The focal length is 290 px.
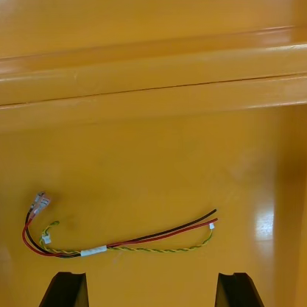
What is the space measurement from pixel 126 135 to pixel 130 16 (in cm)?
8.4

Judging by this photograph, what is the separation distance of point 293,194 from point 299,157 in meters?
0.034

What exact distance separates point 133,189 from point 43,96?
0.385ft

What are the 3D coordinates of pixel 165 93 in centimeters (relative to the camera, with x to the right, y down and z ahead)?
(0.6, -3.0, 14.5)

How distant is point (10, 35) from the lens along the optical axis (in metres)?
0.191

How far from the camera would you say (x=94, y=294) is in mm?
283

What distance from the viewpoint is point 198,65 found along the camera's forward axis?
0.139m

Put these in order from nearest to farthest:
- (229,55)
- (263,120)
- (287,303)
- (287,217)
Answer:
(229,55) → (263,120) → (287,217) → (287,303)

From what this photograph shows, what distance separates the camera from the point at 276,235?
0.848ft

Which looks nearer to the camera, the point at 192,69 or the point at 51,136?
the point at 192,69

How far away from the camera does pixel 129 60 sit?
14.0 centimetres

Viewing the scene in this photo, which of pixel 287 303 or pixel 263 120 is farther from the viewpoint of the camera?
pixel 287 303

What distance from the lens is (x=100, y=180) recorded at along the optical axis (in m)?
0.235

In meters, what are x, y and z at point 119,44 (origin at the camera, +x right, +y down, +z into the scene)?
(-0.023, -0.074, 0.193)

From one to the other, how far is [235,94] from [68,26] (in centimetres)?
12.0

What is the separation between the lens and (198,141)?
0.222m

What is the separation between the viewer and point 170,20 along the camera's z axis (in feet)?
0.615

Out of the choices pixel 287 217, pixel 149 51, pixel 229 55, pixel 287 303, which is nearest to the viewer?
pixel 229 55

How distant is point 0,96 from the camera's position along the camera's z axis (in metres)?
0.144

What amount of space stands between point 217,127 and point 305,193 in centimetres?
9.7

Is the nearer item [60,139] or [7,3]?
[7,3]

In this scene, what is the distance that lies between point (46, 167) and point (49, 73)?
0.108m

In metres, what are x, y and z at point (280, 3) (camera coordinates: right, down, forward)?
(0.083, -0.098, 0.184)
